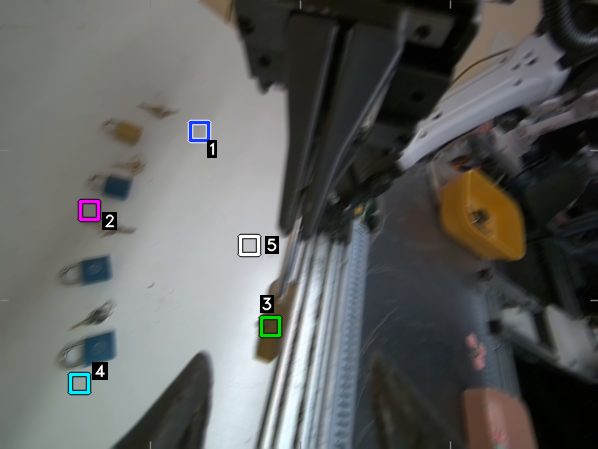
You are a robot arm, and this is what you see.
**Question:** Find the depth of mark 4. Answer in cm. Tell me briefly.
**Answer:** Roughly 23.1 cm from the viewpoint.

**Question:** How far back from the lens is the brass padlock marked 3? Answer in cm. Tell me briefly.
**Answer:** About 10.5 cm from the camera.

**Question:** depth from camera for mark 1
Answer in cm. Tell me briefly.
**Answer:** Close to 40.2 cm.

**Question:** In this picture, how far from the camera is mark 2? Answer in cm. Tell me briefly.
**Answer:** Somewhere near 28.5 cm.

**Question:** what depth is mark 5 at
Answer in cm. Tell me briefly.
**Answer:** It's 37.2 cm away.

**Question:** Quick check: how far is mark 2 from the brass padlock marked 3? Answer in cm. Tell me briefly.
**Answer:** Looks like 30.0 cm.

